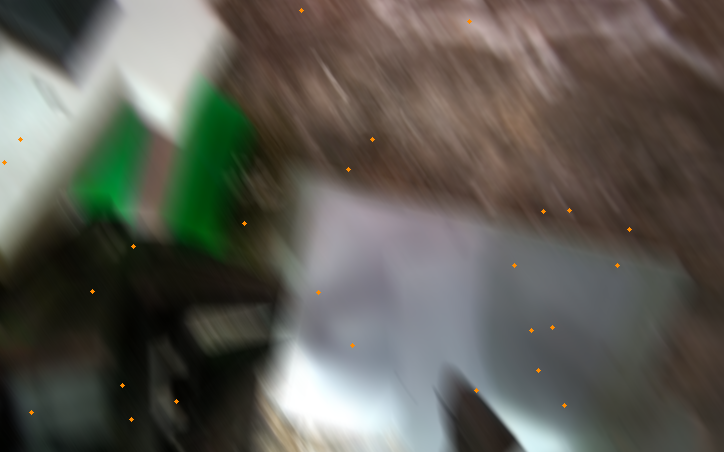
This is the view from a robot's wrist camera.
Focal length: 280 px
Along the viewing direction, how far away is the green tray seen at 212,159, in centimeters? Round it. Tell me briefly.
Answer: Roughly 16 cm from the viewpoint.
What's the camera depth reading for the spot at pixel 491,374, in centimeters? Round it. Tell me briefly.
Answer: Its depth is about 11 cm.
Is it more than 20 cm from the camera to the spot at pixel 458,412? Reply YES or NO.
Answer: NO.
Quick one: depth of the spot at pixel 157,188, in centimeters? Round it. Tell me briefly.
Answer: It's about 16 cm away.
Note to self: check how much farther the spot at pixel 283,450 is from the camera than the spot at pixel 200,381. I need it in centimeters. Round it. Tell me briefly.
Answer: I'd say 6 cm.
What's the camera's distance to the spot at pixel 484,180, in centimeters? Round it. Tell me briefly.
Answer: Around 12 cm.
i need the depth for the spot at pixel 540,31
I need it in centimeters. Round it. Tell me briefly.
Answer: It's roughly 11 cm from the lens.
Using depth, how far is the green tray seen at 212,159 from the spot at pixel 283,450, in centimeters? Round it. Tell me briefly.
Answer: Looks like 17 cm.
